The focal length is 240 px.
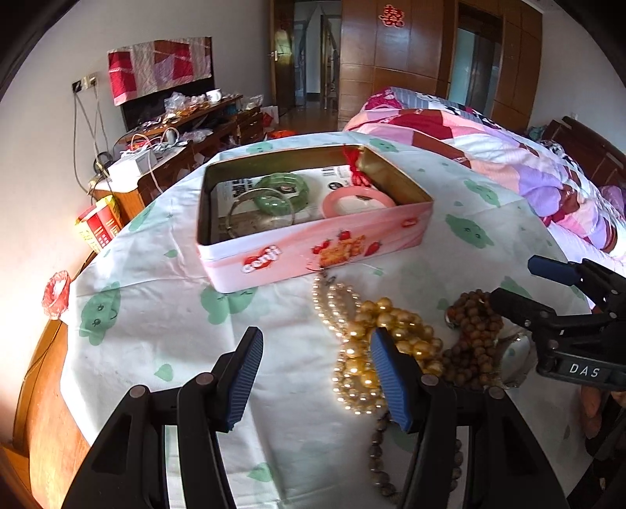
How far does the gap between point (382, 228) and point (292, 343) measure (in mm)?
108

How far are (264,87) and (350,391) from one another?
3.180 metres

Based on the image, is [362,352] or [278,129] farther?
[278,129]

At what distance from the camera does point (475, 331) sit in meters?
0.129

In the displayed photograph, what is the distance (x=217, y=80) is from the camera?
56.87 inches

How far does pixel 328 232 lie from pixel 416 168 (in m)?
0.249

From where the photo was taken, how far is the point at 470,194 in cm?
27.8

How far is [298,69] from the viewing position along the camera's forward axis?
3010 mm

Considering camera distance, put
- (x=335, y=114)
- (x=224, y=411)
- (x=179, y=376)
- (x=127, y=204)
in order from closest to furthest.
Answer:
(x=224, y=411) < (x=179, y=376) < (x=127, y=204) < (x=335, y=114)

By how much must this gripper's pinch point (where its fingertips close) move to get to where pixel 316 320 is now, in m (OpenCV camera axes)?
(0.001, 0.000, 0.030)

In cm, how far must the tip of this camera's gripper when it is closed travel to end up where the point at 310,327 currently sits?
2.7

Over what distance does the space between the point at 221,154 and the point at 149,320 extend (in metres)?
0.291

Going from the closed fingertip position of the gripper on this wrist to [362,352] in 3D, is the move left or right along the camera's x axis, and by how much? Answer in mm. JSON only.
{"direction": "right", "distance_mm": 27}

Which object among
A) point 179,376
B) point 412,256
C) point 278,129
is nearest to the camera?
point 179,376

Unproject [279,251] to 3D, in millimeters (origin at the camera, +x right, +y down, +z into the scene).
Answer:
(-24, -13, 163)

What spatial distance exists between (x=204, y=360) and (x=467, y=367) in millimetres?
164

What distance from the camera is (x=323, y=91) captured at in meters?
3.576

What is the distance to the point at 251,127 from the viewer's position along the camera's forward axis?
1642mm

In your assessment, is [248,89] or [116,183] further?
[248,89]

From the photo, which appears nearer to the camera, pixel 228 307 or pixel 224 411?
pixel 224 411

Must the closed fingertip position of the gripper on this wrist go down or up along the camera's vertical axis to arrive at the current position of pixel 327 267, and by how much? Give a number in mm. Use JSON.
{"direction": "up", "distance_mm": 37}

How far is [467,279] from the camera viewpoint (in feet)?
0.606

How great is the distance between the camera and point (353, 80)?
2.247 metres

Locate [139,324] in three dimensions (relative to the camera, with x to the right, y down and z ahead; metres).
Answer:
(-0.129, 0.040, 0.138)

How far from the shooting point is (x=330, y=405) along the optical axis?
0.121m

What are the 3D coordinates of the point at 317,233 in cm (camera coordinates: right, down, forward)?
(0.2, -2.5, 16.4)

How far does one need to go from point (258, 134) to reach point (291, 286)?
204.6 centimetres
